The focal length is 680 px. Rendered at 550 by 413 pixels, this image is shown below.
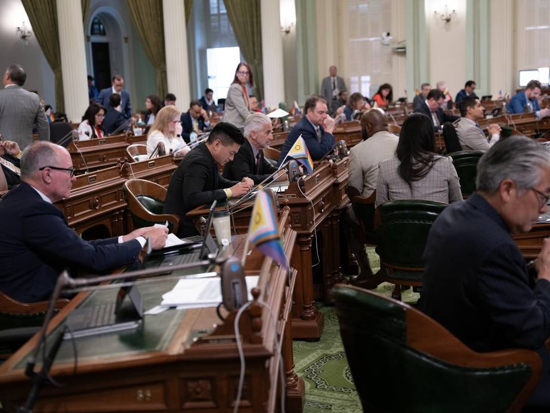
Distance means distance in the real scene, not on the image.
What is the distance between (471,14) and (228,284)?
47.4ft

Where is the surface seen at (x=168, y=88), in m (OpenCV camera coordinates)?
(-1.99, -2.21, 12.70)

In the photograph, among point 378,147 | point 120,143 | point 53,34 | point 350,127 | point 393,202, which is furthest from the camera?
point 53,34

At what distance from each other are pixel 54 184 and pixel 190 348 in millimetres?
1347

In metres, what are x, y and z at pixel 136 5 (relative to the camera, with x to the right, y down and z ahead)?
(-3.05, -4.41, 14.92)

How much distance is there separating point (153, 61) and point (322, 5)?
14.1 ft

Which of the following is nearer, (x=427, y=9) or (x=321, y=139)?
(x=321, y=139)

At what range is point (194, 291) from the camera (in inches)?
80.6

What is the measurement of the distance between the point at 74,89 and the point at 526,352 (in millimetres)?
10511

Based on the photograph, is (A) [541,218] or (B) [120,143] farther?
(B) [120,143]

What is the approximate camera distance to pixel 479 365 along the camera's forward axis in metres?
1.68

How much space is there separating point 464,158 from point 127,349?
424cm

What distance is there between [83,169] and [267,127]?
11.1ft

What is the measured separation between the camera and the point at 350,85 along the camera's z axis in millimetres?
16625

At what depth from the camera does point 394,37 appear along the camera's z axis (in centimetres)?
1598

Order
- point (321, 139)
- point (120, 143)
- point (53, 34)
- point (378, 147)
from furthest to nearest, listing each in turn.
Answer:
point (53, 34) > point (120, 143) > point (321, 139) > point (378, 147)

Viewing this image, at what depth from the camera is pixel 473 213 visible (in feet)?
6.16

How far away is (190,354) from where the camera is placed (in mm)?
1562

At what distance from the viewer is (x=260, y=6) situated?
1492 centimetres

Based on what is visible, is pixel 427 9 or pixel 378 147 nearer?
pixel 378 147

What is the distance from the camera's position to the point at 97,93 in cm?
1436

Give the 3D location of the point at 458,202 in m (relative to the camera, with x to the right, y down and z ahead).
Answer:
(0.56, -0.01, 2.04)

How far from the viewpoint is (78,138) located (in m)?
7.75
